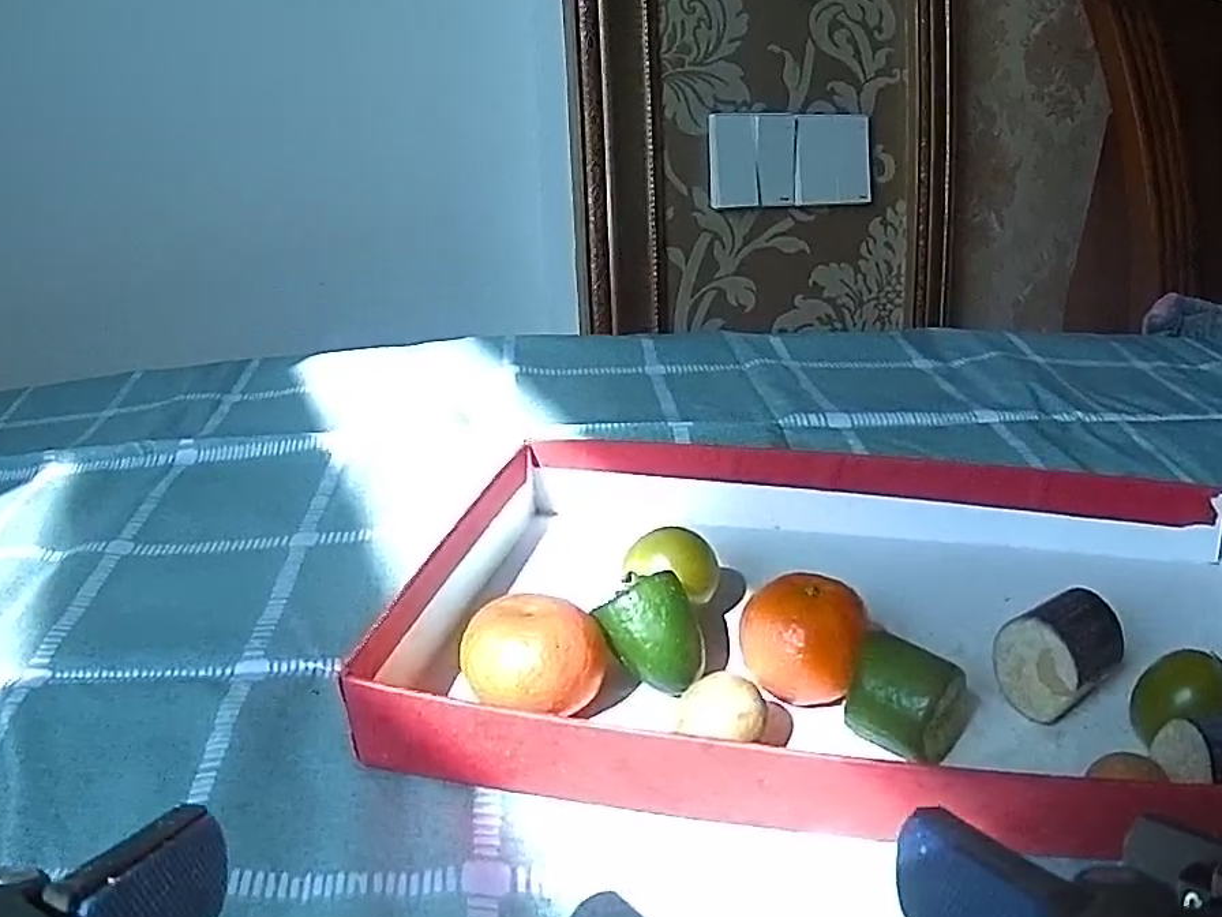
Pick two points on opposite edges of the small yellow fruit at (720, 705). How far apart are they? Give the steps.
Physical size ≈ 2.7 cm
Endpoints: (679, 698), (768, 713)
Size in pixels = sqrt((768 - 679)^2 + (713 - 698)^2) = 90 px
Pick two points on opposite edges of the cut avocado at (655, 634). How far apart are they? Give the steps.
Physical size ≈ 2.9 cm
Endpoints: (620, 660), (693, 608)
Size in pixels = sqrt((693 - 620)^2 + (660 - 608)^2) = 90 px
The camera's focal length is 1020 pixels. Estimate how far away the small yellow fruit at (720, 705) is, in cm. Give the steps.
Depth = focal length * physical size / size in pixels = 1020 * 2.7 / 90 = 30.6 cm
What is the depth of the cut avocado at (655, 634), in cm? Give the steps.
Depth = focal length * physical size / size in pixels = 1020 * 2.9 / 90 = 32.9 cm
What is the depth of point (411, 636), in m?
0.338
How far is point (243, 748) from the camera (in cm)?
31.6
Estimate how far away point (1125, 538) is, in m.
0.385
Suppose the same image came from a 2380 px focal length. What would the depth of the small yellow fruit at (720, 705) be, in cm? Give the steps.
Depth = focal length * physical size / size in pixels = 2380 * 2.7 / 90 = 71.4 cm
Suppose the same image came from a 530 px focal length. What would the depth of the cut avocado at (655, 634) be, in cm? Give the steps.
Depth = focal length * physical size / size in pixels = 530 * 2.9 / 90 = 17.1 cm
